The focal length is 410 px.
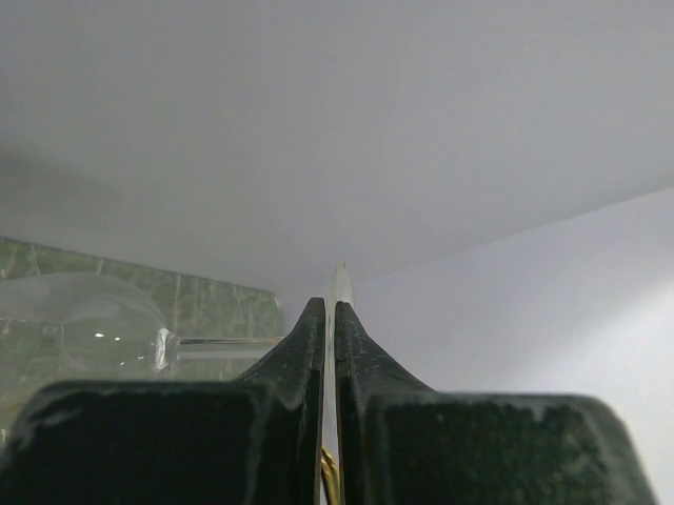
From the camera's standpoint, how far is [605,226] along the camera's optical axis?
2.662ft

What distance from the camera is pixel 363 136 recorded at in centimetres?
40.3

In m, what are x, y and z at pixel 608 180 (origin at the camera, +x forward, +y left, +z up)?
(0.669, -0.446, 0.123)

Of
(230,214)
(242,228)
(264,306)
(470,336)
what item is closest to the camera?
(230,214)

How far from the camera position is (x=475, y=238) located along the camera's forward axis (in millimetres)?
834

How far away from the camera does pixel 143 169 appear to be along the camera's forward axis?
0.384m

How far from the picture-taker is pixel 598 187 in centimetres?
69.9

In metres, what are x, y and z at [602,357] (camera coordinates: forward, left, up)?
(0.777, -0.509, -0.194)

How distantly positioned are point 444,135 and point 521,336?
0.556 meters

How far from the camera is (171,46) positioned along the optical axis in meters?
0.258

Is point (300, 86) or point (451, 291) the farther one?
point (451, 291)

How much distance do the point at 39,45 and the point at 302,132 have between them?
198 mm

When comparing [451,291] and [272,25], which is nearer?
[272,25]

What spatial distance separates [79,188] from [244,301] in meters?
0.494

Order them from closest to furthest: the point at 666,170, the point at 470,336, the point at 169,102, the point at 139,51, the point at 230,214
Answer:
1. the point at 139,51
2. the point at 169,102
3. the point at 230,214
4. the point at 666,170
5. the point at 470,336

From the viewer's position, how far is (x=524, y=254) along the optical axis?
854 mm

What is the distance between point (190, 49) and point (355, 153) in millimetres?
205

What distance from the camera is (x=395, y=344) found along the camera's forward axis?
2.987 feet

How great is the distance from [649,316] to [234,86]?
84.1 cm

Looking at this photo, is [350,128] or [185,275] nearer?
[350,128]

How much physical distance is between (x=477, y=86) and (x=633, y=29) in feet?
0.411

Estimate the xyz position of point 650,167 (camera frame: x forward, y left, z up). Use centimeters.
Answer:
(65.9, -50.9, 14.2)

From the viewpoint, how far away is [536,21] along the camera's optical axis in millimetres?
299
